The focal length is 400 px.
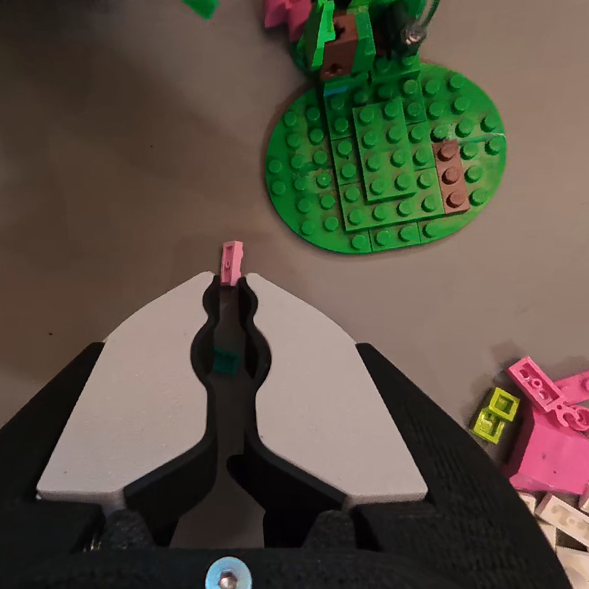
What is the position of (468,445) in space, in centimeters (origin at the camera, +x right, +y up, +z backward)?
(2.9, -2.7, -7.7)

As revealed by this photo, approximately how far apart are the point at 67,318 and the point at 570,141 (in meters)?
0.189

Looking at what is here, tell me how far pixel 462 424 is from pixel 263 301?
84mm

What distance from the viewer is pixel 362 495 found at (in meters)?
0.065

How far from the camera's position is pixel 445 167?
145 mm

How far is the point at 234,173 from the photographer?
0.151 metres

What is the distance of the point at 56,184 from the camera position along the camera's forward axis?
149mm

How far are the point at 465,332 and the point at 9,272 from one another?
173 mm

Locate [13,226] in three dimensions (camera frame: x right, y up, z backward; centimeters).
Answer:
(-11.6, 2.8, -14.8)

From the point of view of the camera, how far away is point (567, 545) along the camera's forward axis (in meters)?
0.142

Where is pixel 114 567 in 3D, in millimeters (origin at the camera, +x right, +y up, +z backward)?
(-23, -35, -47)

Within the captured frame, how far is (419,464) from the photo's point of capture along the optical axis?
2.83 inches

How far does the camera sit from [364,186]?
143mm

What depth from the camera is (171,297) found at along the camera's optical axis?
0.108 metres

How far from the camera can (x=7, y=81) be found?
15.2 cm

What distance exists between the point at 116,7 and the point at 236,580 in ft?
0.642
